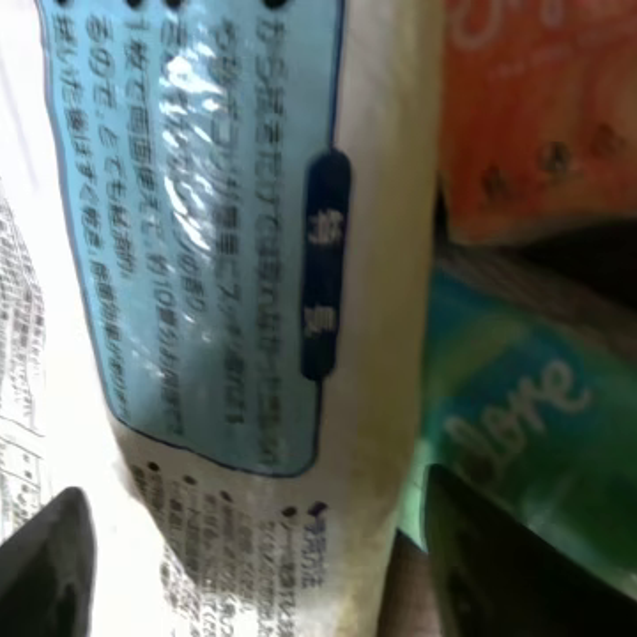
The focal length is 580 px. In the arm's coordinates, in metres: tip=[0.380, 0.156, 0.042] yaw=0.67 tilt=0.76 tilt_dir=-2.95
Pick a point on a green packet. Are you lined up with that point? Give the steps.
Green packet: pixel (616, 434)
Where the gripper would land if lowered vertically: (382, 447)
Error right in the image ≈ 0.049 m
Error up in the image ≈ 0.021 m
Image right, in the arm's axes = (cos(yaw), sin(yaw)) = (cos(0.67), sin(0.67)) = (0.784, 0.621)
Image up, in the arm's axes = (-sin(yaw), cos(yaw)) = (-0.621, 0.784)
Move = error right × image right + error up × image up = 0.049 × (0.784, 0.621) + 0.021 × (-0.621, 0.784) = (0.025, 0.047) m
Target = tip + move = (0.380, 0.156) + (0.025, 0.047) = (0.405, 0.203) m
Length of the move = √(0.025² + 0.047²) = 0.053 m
Lined up (within 0.02 m)? 0.053 ≥ 0.02, so no
